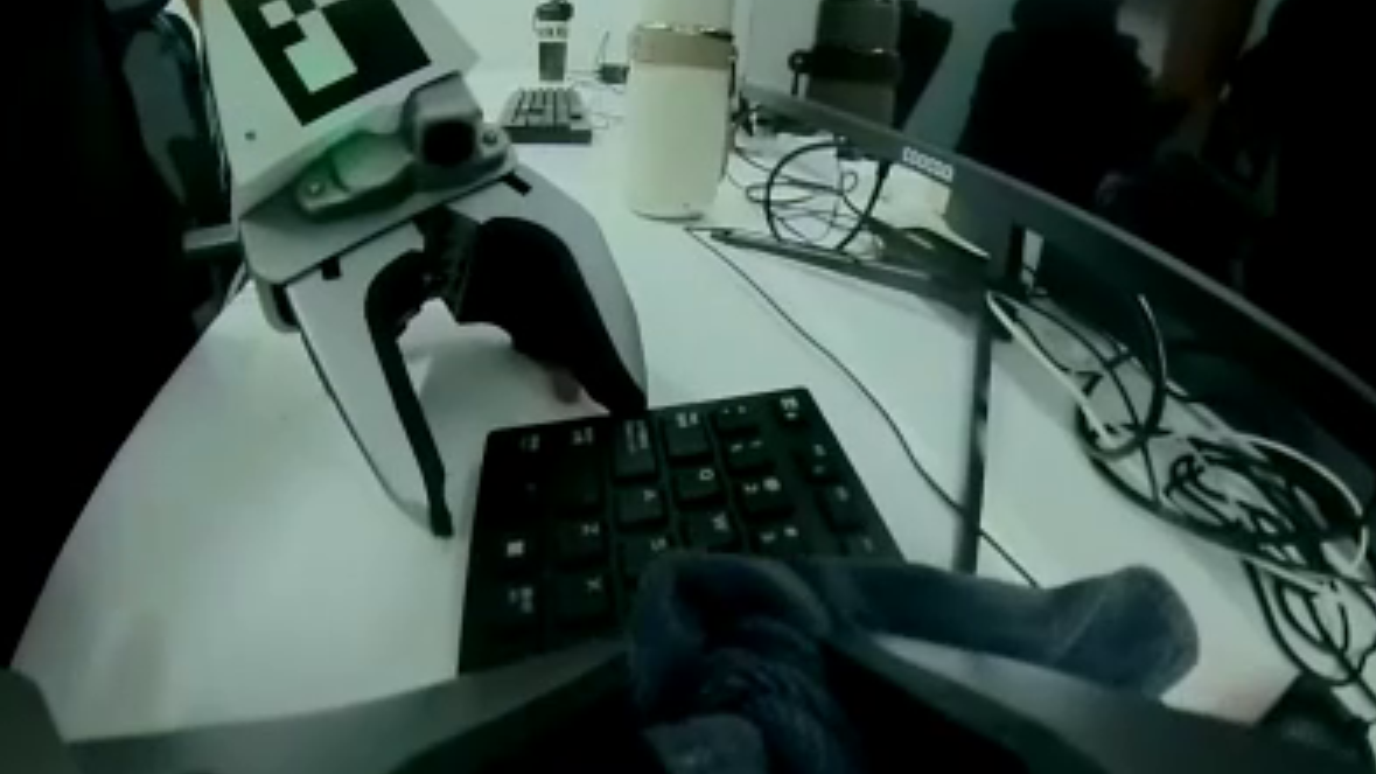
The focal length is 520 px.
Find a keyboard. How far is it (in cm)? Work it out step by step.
Location: (582, 506)
Edge pixels: (470, 556), (841, 454)
Size in pixels = √((841 - 470)² + (556 - 454)²) = 385 px
Physical size ≈ 12.3 cm
Distance from the camera = focal length × physical size / size in pixels = 520 × 12.3 / 385 = 16.6 cm
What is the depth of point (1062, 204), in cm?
18.4
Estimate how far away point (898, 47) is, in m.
0.260
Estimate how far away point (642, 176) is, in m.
0.425
